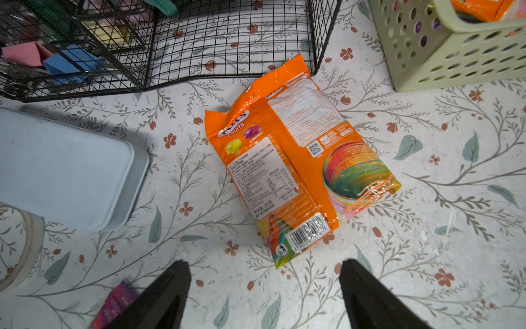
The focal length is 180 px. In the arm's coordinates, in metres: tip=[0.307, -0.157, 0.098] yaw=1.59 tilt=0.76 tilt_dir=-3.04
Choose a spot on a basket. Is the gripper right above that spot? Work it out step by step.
Basket: pixel (441, 51)
Spot straight below the gripper: (268, 249)
Gap right in the picture ≈ 0.144 m
Gap up in the picture ≈ 0.144 m
Picture right, in the arm's axes = (cos(yaw), sin(yaw)) = (cos(1.59), sin(1.59)) = (-0.019, 1.000)
Picture up, in the arm's axes = (-sin(yaw), cos(yaw)) = (-1.000, -0.019)
Move = gap right × picture right + gap up × picture up = 0.144 × (-0.019, 1.000) + 0.144 × (-1.000, -0.019) = (-0.147, 0.141) m
Target = tip + move = (0.307, -0.157) + (-0.147, 0.141) = (0.160, -0.016) m
Length of the move = √((-0.147)² + 0.141²) = 0.204 m
Lined up (within 0.02 m)? 0.204 ≥ 0.02, so no
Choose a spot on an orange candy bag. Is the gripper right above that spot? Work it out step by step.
Orange candy bag: pixel (304, 167)
Spot straight below the gripper: (268, 249)
Gap right in the picture ≈ 0.033 m
Gap up in the picture ≈ 0.065 m
Picture right, in the arm's axes = (cos(yaw), sin(yaw)) = (cos(1.59), sin(1.59)) = (-0.019, 1.000)
Picture up, in the arm's axes = (-sin(yaw), cos(yaw)) = (-1.000, -0.019)
Move = gap right × picture right + gap up × picture up = 0.033 × (-0.019, 1.000) + 0.065 × (-1.000, -0.019) = (-0.066, 0.032) m
Target = tip + move = (0.307, -0.157) + (-0.066, 0.032) = (0.241, -0.125) m
Length of the move = √((-0.066)² + 0.032²) = 0.073 m
Lined up (within 0.02 m)? 0.073 ≥ 0.02, so no
